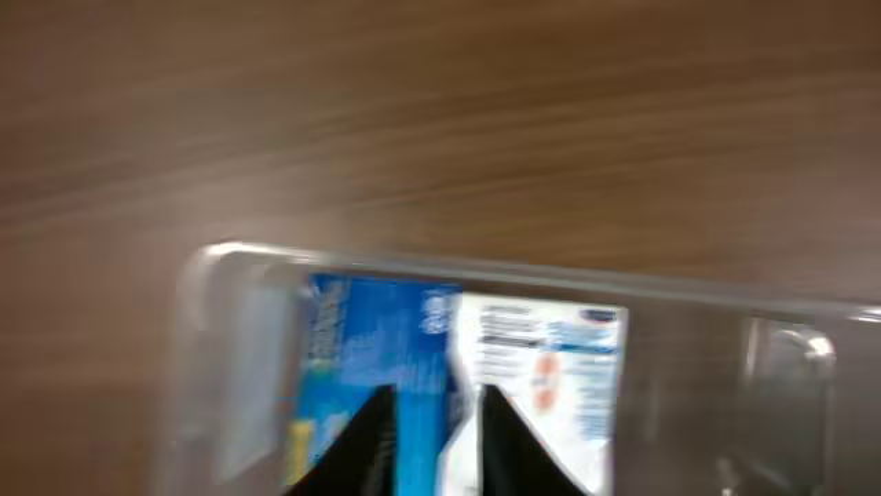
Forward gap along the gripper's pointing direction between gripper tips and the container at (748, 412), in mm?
about 101 mm

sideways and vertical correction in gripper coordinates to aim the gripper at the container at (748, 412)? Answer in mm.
right 162 mm and down 107 mm

